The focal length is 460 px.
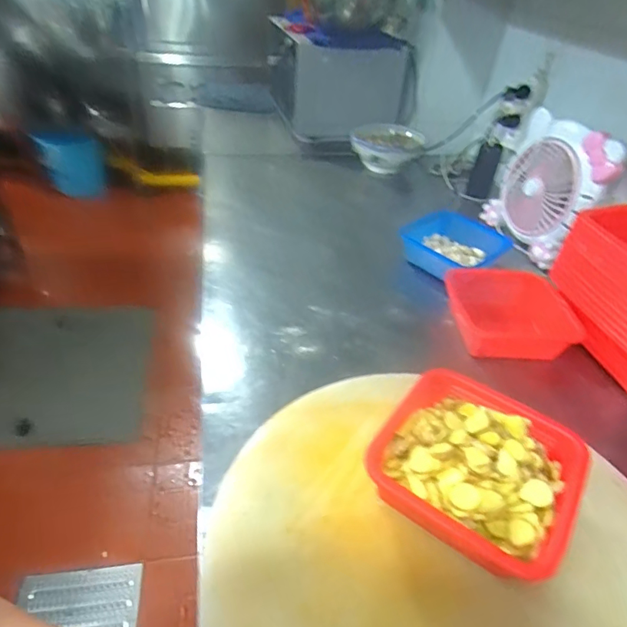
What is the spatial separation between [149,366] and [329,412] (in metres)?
1.365

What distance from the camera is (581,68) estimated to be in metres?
1.058

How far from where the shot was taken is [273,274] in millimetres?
910

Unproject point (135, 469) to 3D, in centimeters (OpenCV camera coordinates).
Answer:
(-56.8, 49.9, 143.4)

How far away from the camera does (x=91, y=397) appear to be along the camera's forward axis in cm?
171.4

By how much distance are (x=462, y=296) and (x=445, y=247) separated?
18.2 centimetres

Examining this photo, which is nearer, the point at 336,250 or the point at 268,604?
the point at 268,604

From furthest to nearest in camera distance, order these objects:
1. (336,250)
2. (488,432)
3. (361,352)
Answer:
(336,250), (361,352), (488,432)

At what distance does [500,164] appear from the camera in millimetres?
1192

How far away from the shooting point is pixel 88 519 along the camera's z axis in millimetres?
1321

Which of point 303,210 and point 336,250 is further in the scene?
point 303,210

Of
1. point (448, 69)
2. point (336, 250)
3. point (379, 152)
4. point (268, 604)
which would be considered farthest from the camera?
point (448, 69)

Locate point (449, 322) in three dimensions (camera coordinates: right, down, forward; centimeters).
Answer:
(21.6, 1.5, 73.2)

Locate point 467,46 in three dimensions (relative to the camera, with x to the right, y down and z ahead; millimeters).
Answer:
(454, -787, 1371)

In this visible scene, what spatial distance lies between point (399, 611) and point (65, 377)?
1688 mm

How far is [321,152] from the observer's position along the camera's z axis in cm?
146.7

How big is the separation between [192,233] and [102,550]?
1731 mm

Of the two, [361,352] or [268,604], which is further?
[361,352]

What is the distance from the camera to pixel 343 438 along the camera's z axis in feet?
1.721

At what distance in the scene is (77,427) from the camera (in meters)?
1.682

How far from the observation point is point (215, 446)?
0.571 meters

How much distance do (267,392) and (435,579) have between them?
32.1 cm

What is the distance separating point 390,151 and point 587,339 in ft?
2.630
